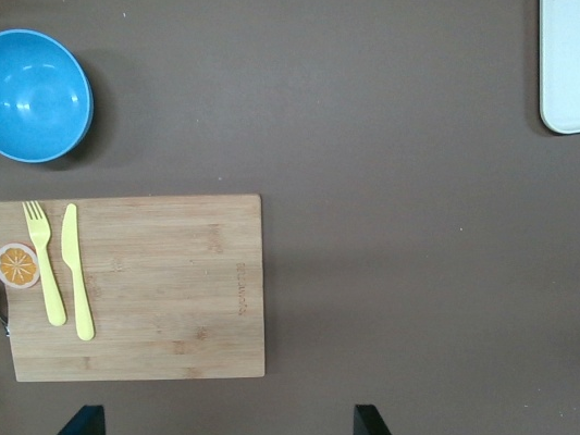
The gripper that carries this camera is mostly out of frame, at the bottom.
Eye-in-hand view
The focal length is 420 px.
- What's the remaining forward stroke to the cutting board seen at (x=172, y=263)?
A: 97.9 centimetres
B: 59.8 centimetres
C: 22.3 centimetres
D: 36.5 centimetres
- D: 36.5 centimetres
- Which way and how far, horizontally and vertically, to line the fingers up with the cutting board seen at (x=172, y=263)?
A: 9.6 centimetres left, then 1.9 centimetres up
B: 9.6 centimetres right, then 1.9 centimetres up
- A: 9.6 centimetres left, then 1.9 centimetres up
